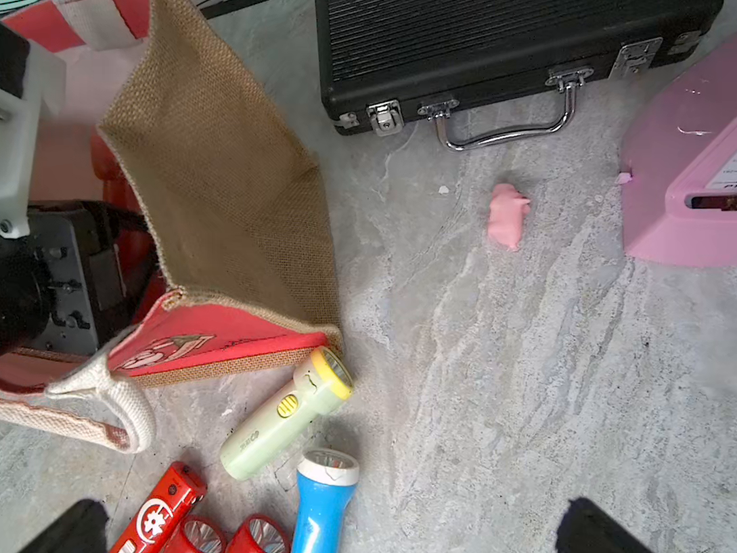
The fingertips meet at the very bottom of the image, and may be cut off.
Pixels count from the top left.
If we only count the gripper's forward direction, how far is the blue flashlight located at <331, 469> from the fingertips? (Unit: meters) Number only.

0.179

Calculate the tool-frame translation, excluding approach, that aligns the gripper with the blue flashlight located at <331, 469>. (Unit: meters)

right: 0.006 and down: 0.190

